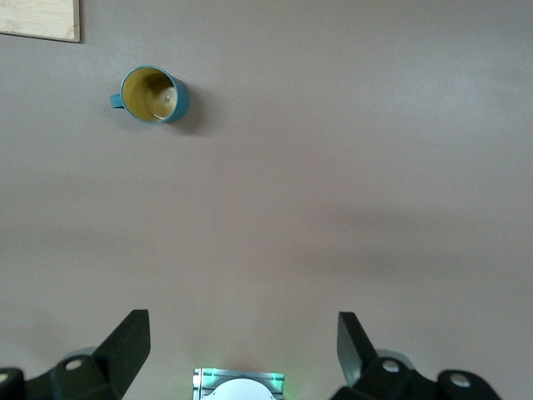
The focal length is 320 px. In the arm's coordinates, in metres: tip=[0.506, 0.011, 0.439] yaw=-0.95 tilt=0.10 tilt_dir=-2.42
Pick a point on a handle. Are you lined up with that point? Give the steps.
Handle: pixel (115, 99)
Spot straight below the gripper: (257, 182)
Gap right in the picture ≈ -0.208 m
Gap up in the picture ≈ 0.143 m
Picture right, in the arm's axes = (cos(yaw), sin(yaw)) = (cos(-0.95), sin(-0.95)) = (0.582, -0.813)
Picture up, in the arm's axes = (-sin(yaw), cos(yaw)) = (0.813, 0.582)
Move = gap right × picture right + gap up × picture up = -0.208 × (0.582, -0.813) + 0.143 × (0.813, 0.582) = (-0.005, 0.252) m
Target = tip + move = (0.506, 0.011) + (-0.005, 0.252) = (0.501, 0.263) m
Length of the move = √((-0.005)² + 0.252²) = 0.252 m
Lined up (within 0.02 m)? 0.252 ≥ 0.02, so no
